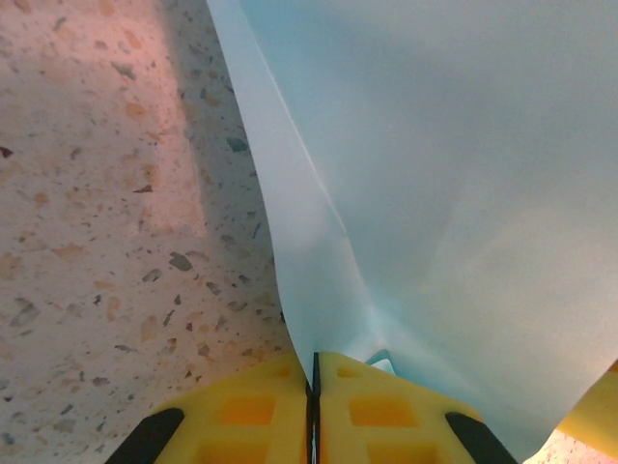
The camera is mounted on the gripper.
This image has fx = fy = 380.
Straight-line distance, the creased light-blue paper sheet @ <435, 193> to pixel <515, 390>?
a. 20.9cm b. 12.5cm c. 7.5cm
c
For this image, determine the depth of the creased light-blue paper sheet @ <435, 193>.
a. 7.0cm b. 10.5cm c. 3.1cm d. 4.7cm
b
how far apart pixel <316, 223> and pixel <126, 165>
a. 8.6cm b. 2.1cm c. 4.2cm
c
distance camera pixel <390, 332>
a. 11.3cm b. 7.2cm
a
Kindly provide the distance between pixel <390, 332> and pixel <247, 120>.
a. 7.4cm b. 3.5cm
a
